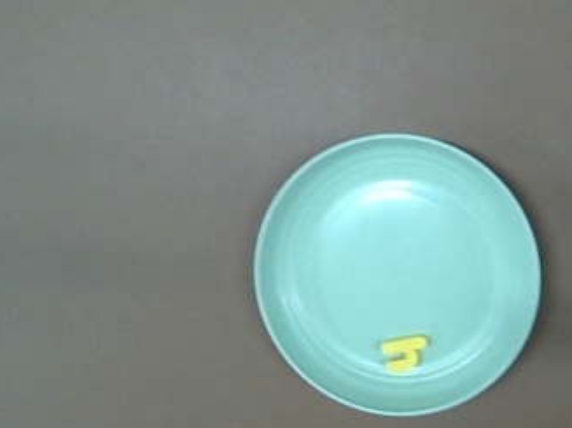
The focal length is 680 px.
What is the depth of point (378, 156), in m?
0.475
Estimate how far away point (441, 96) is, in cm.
47.5
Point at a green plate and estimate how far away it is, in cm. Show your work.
Pixel: (396, 254)
Endpoints: (254, 275), (539, 275)
Size in pixels = 539 - 254 = 285 px
True size ≈ 20.1 cm
Distance from the camera = focal length × true size / size in pixels = 680 × 20.1 / 285 = 48.0 cm
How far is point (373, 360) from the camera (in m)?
0.503
